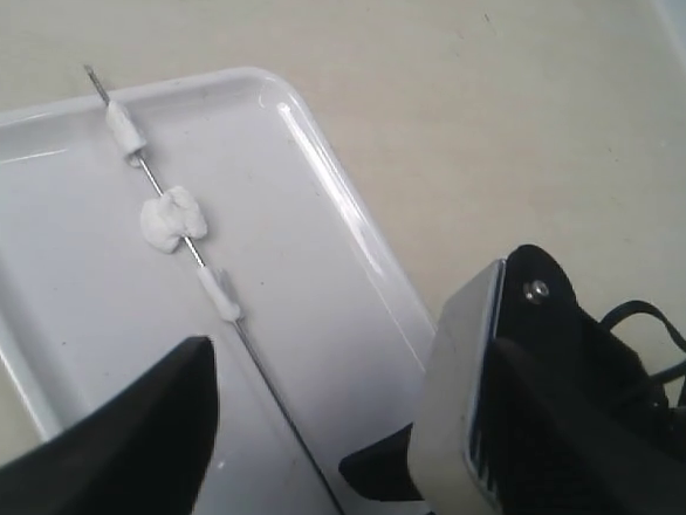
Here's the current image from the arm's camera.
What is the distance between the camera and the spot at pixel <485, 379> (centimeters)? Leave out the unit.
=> 11.8
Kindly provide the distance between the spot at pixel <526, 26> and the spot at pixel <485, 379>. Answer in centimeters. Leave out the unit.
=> 54.7
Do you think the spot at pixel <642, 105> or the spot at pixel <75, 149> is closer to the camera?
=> spot at pixel <75, 149>
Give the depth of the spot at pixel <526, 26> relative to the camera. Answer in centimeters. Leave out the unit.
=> 57.4
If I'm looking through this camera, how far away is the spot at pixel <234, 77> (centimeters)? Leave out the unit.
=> 31.2
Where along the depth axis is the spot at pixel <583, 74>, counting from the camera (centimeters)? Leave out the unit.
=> 61.4
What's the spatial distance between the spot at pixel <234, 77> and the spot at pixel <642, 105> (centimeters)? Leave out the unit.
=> 55.8
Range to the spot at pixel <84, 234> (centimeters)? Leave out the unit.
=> 24.3
